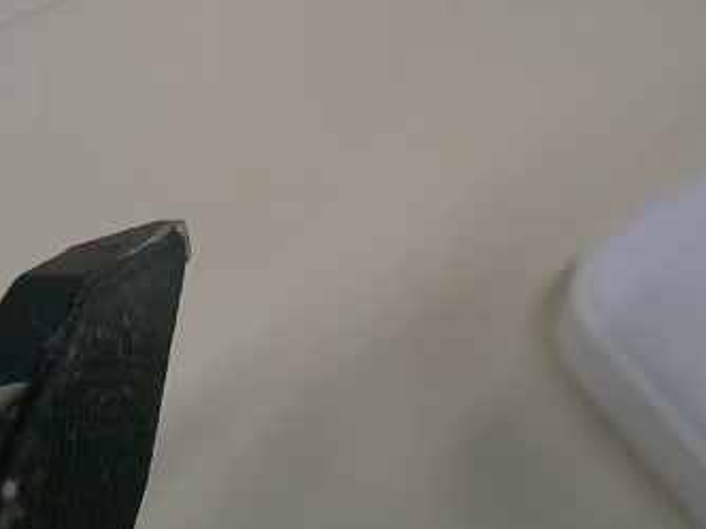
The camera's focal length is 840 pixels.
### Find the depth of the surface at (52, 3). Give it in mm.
264

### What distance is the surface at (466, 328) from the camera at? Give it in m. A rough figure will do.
0.20

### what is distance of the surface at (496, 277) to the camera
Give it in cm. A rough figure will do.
20

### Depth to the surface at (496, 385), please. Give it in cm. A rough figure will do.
19

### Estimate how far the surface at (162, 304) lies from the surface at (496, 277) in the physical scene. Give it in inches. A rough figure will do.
5

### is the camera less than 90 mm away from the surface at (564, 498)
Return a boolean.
false

